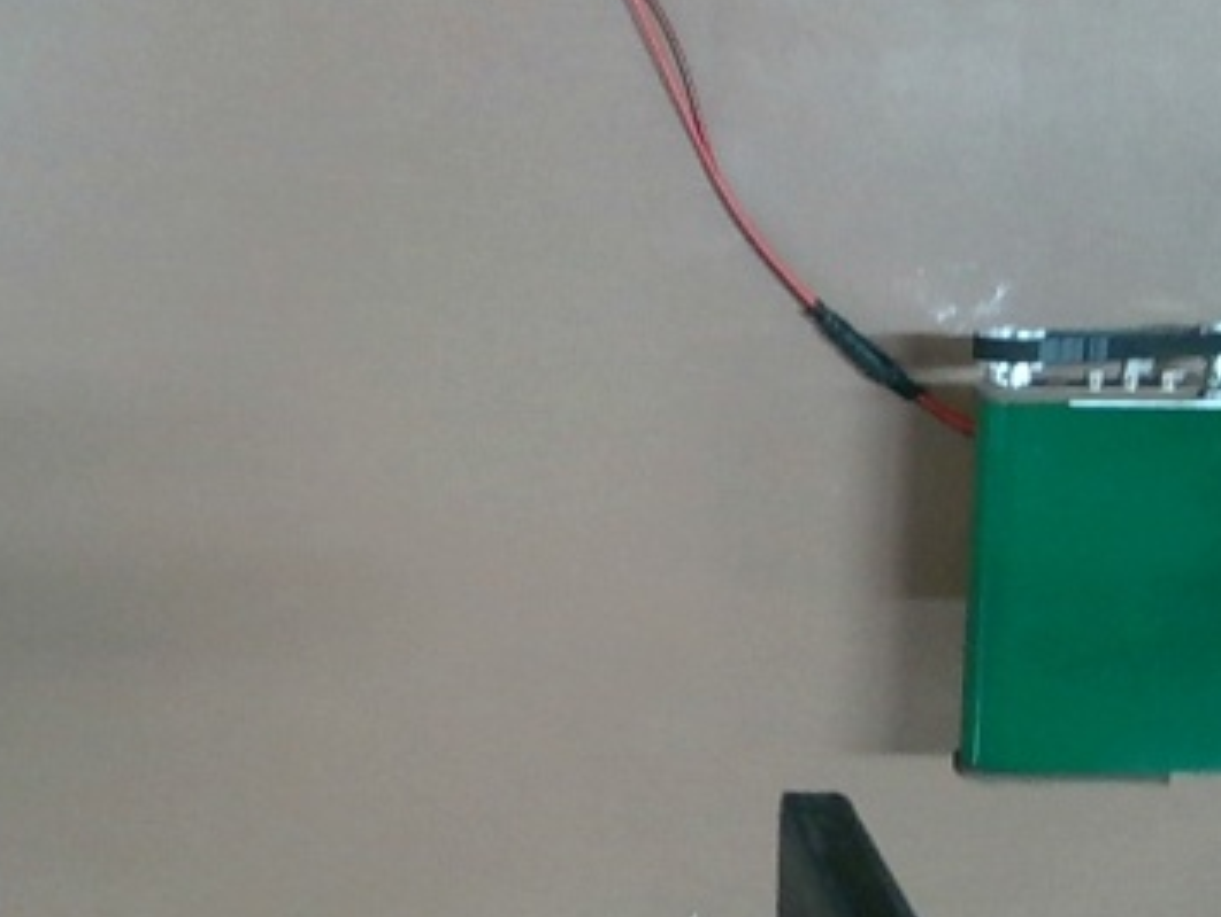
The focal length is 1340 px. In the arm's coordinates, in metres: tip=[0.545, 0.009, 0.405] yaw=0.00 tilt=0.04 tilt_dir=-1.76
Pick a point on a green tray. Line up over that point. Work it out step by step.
Green tray: at (1143, 536)
Spot straight below the gripper: (459, 353)
Offset right in the picture ≈ 0.263 m
Offset up in the picture ≈ -0.068 m
Picture right, in the arm's axes = (cos(yaw), sin(yaw)) = (cos(0.00), sin(0.00)) = (1.000, 0.000)
Picture up, in the arm's axes = (-sin(yaw), cos(yaw)) = (0.000, 1.000)
Move = offset right · picture right + offset up · picture up = 0.263 · (1.000, 0.000) + (-0.068) · (0.000, 1.000) = (0.263, -0.068) m
Target = tip + move = (0.545, 0.009) + (0.263, -0.068) = (0.808, -0.059) m
Distance to move = √(0.263² + (-0.068)²) = 0.272 m
Lined up to begin with (within 0.02 m)? 0.272 ≥ 0.02, so no
